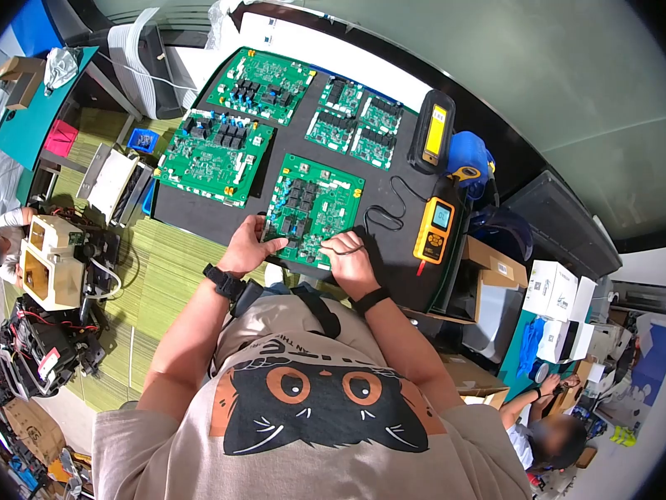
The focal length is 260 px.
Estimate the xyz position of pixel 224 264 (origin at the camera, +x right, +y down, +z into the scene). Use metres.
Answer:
(-0.166, 0.022, 0.368)

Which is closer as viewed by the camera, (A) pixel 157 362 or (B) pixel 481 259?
(A) pixel 157 362

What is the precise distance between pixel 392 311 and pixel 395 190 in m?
0.273

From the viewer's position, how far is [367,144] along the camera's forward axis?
0.529 m

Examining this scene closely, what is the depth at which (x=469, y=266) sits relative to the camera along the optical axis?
0.956 m

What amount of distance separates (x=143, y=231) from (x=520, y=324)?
75.21 inches

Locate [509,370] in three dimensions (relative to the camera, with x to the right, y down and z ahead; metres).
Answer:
(0.727, 0.486, 0.773)

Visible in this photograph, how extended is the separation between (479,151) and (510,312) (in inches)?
30.63

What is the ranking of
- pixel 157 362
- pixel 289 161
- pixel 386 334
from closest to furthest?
pixel 157 362 → pixel 386 334 → pixel 289 161

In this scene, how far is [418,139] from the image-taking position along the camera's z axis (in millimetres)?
524

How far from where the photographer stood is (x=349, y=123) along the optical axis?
51.0cm

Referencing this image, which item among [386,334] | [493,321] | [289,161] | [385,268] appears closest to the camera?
[386,334]

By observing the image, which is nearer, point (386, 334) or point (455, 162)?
point (386, 334)

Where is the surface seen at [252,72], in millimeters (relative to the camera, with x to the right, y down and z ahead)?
(-182, -412, 465)

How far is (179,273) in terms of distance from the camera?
1216mm

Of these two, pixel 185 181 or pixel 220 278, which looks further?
pixel 185 181

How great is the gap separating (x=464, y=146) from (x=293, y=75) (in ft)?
1.391

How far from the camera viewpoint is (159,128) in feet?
3.676

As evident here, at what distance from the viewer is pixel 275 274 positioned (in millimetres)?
1290

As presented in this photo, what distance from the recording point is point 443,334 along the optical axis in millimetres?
1289

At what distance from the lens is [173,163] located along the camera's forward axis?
0.405 metres

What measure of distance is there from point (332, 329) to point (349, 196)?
0.283m

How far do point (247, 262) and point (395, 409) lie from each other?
296 millimetres
